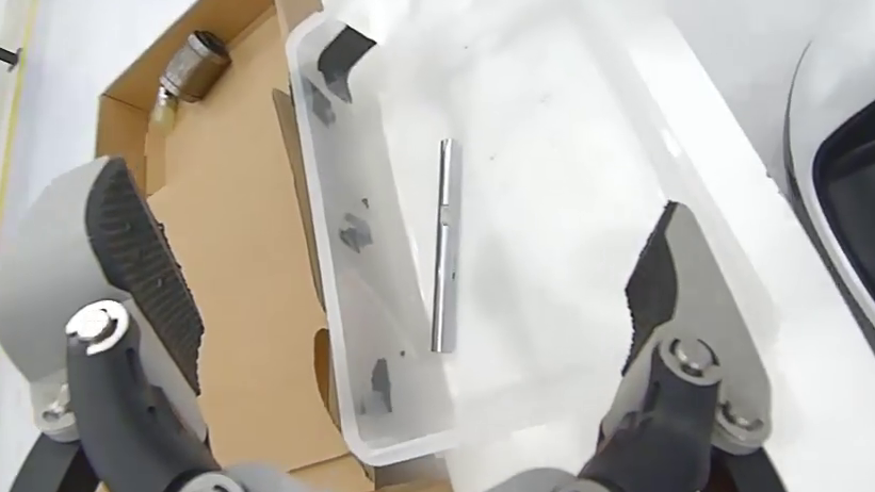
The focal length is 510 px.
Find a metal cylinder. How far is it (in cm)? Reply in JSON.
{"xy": [193, 71], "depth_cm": 58.0}
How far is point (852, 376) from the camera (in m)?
0.222
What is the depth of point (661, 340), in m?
0.082
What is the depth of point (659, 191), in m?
0.296
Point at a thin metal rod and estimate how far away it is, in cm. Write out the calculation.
Position in the image: (449, 243)
Edges: (443, 353), (451, 140)
Apparent size = sqrt((451 - 443)**2 + (353 - 140)**2) = 213 px
Real size ~ 14.9 cm
Distance from the camera = focal length * real size / apparent size = 510 * 14.9 / 213 = 35.7 cm
